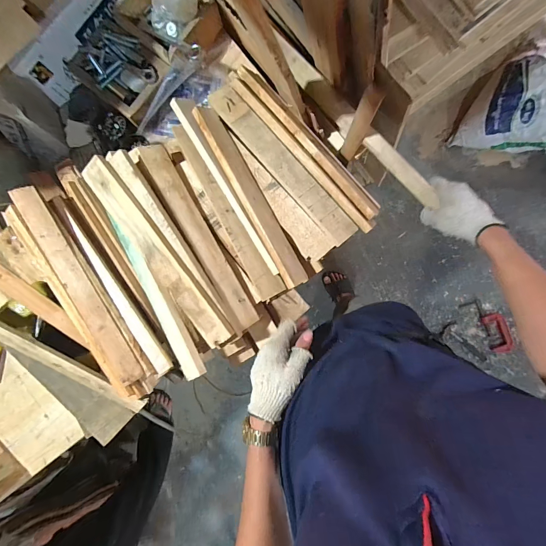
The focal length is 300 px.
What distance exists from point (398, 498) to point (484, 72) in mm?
1712

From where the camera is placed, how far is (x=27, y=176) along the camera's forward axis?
585mm

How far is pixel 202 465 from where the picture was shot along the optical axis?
131.7 cm

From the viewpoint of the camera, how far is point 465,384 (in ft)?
0.969

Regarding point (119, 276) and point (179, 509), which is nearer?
point (119, 276)

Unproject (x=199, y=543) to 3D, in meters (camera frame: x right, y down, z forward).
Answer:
(-0.316, 1.166, 1.296)

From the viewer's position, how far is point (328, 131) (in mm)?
624

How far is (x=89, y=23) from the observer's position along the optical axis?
0.573 meters

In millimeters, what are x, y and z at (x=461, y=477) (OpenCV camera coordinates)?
(123, 134, 195)

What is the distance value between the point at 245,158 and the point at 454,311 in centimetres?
118.0

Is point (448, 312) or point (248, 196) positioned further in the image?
point (448, 312)

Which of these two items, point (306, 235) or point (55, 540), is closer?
point (306, 235)

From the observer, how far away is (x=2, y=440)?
2.111 ft

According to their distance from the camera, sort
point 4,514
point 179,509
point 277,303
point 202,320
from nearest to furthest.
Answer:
point 202,320
point 277,303
point 4,514
point 179,509

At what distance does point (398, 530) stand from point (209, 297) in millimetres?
384

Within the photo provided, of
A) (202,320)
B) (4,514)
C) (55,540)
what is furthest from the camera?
(4,514)

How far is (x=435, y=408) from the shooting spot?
0.275 metres

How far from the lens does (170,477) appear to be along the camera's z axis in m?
1.337

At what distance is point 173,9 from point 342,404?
70.9cm

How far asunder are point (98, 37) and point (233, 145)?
33.9 centimetres

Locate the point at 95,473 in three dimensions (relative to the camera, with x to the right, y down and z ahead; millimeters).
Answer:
(-817, 925, 1388)

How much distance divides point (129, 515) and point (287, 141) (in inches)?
44.96

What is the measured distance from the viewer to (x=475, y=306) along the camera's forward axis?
1.278m
